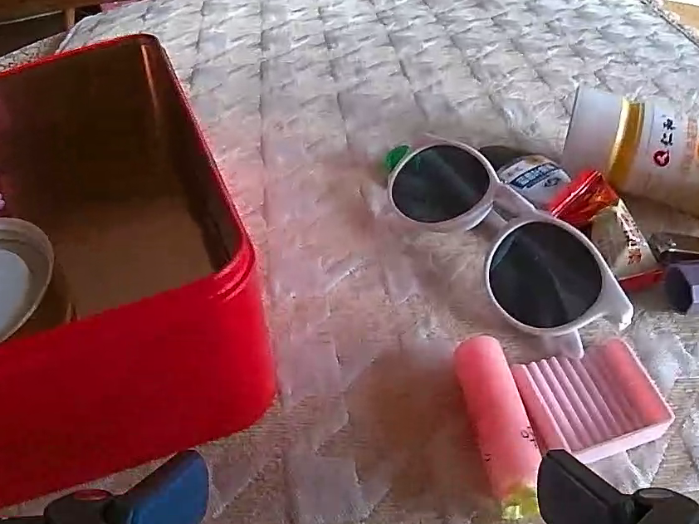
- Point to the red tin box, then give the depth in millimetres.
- column 65, row 414, 149 millimeters
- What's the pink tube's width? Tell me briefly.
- 17 millimeters, roughly.
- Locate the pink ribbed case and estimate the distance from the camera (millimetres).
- column 589, row 402, 190 millimeters
